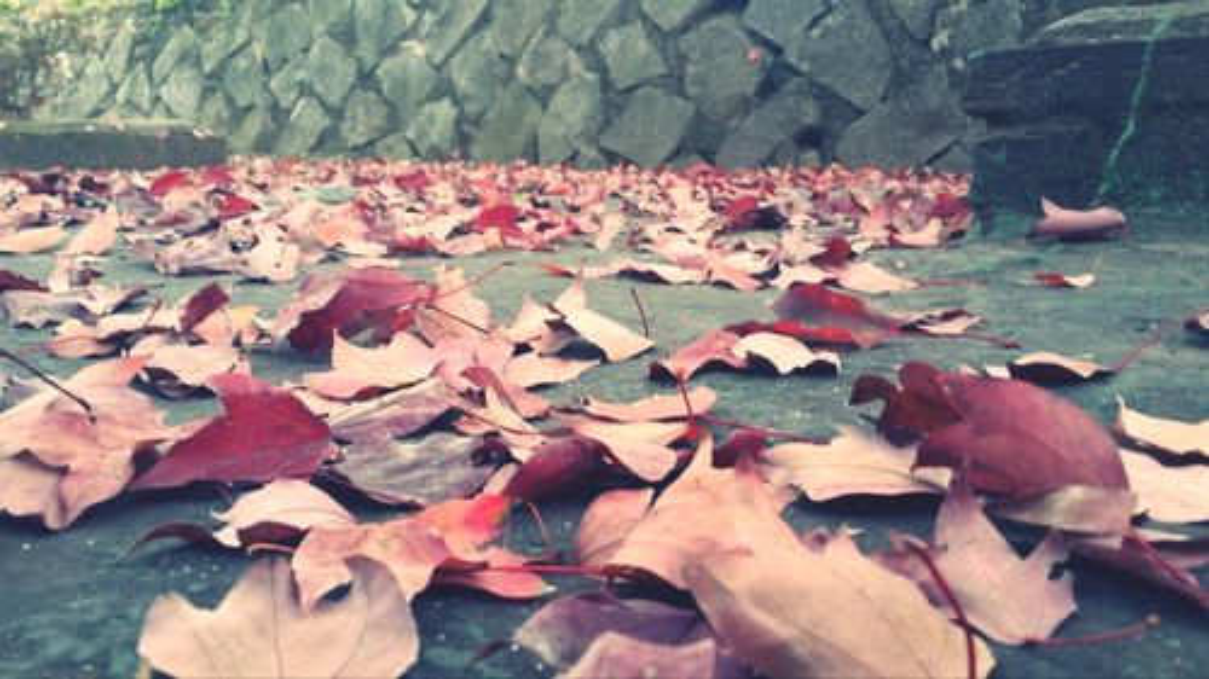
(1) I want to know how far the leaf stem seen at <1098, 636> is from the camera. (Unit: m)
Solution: around 0.469 m
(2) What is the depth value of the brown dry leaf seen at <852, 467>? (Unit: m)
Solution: around 0.566 m
